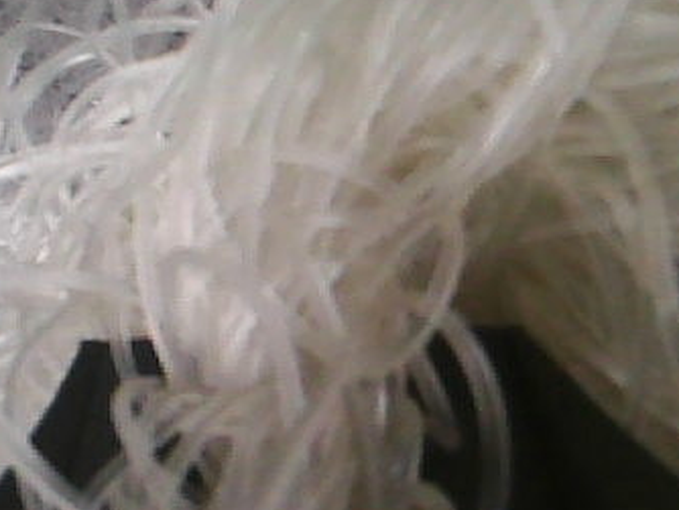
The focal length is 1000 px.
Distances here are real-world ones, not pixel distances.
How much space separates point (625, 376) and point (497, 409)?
0.088 feet

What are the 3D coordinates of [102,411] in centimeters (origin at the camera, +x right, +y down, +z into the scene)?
(-2.3, 1.5, 9.9)

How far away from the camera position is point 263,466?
0.094 meters

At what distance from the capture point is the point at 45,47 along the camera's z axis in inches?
7.27

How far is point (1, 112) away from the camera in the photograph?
184 mm

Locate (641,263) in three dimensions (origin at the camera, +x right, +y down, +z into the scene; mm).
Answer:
(35, 1, 121)

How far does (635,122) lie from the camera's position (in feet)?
0.399

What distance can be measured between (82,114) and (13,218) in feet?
0.076

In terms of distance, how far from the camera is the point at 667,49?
0.123 meters

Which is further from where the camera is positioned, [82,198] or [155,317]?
[82,198]

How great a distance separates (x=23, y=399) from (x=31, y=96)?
0.077 metres

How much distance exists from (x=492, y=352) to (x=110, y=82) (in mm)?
95

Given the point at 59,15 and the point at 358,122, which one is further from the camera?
the point at 59,15

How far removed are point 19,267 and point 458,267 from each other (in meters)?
0.067

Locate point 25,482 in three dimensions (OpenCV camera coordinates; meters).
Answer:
(-0.028, 0.020, 0.090)

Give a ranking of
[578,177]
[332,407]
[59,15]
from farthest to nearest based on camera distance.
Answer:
[59,15] → [578,177] → [332,407]

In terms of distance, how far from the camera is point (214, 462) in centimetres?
9.6

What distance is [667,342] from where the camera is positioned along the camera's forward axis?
121 millimetres

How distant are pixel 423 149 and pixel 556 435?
3.6 cm

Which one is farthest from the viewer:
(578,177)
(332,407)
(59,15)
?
(59,15)

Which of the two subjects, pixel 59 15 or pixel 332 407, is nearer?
pixel 332 407

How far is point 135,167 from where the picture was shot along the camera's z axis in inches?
4.77

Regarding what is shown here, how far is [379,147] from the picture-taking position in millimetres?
114
